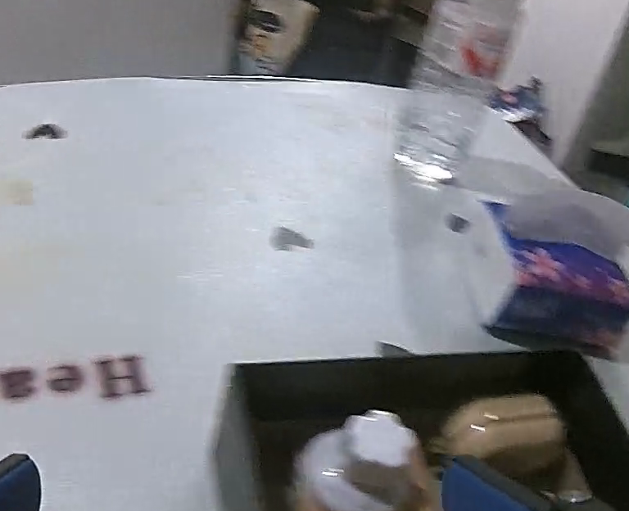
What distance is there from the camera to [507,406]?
0.950 feet

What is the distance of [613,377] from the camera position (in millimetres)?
394

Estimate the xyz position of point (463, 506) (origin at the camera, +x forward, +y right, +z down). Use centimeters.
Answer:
(12.7, 3.5, 5.5)

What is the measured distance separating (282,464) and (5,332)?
163 millimetres

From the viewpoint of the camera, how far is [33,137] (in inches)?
17.26

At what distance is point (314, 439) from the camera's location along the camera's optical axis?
278mm

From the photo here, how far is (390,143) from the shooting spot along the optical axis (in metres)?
0.562

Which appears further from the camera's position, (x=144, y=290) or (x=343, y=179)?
(x=343, y=179)

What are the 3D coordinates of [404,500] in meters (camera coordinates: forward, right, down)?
(0.250, 0.041, 0.105)

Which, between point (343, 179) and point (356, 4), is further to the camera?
point (356, 4)

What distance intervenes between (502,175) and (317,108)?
0.189 meters

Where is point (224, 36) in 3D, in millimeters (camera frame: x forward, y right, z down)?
(1143, -166, -433)

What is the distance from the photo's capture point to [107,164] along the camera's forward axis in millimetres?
433

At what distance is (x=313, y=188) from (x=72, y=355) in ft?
0.774

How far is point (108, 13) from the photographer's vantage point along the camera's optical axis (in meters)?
1.008

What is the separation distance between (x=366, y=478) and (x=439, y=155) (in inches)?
13.48

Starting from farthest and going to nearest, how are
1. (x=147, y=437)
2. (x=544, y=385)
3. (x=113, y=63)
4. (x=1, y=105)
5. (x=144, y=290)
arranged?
(x=113, y=63) → (x=1, y=105) → (x=144, y=290) → (x=544, y=385) → (x=147, y=437)

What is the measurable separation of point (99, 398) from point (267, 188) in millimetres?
222

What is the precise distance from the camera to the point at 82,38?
40.04 inches

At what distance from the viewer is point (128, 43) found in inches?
41.91

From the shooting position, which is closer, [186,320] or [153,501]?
[153,501]

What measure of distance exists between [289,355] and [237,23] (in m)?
0.951

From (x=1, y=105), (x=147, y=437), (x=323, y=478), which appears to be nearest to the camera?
(x=323, y=478)
